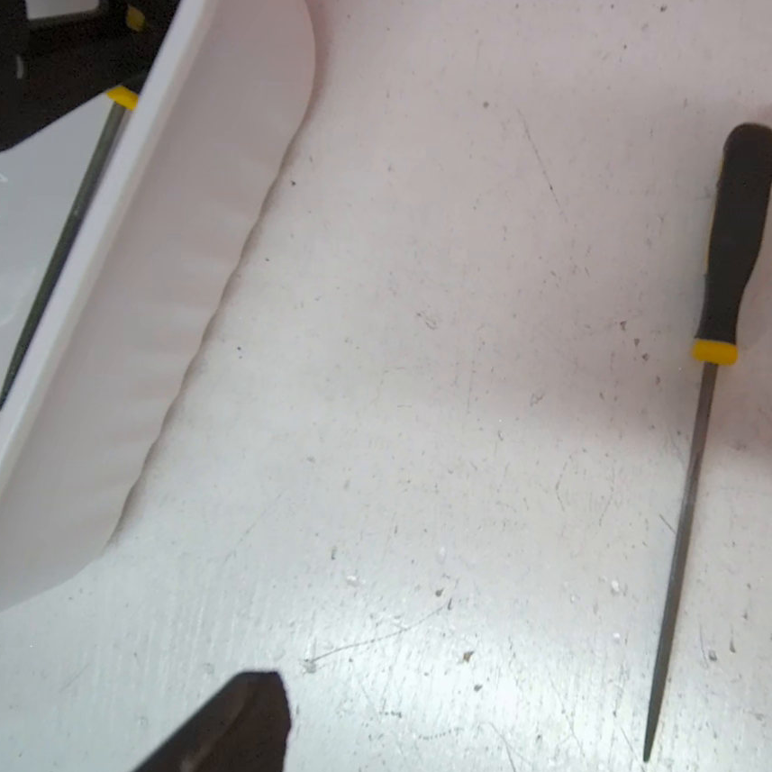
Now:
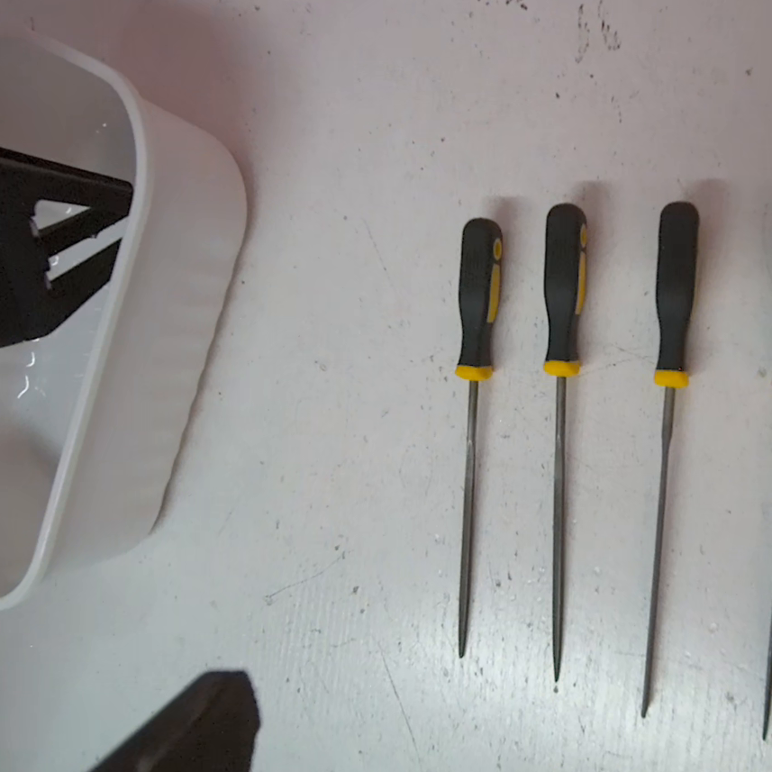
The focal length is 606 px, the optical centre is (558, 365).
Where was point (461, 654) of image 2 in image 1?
[645, 755]
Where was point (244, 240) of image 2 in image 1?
[302, 117]
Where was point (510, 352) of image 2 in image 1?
[757, 328]
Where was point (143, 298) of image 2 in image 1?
[165, 174]
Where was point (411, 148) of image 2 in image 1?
[609, 12]
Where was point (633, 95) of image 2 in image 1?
out of view
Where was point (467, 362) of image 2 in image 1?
[710, 334]
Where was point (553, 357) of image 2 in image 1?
out of view
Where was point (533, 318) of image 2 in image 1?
out of view
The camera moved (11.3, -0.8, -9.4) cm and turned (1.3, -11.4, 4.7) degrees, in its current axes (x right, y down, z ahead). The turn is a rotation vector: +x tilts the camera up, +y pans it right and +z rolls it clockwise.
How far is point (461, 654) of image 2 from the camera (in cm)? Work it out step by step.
In image 1: (645, 755)
Lens distortion: small, but non-square pixels can throw off triangulation
Depth by eye ~ 26.3 cm
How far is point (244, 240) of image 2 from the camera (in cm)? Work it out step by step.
In image 1: (302, 117)
Lens distortion: small, but non-square pixels can throw off triangulation
Depth by eye ~ 31.5 cm
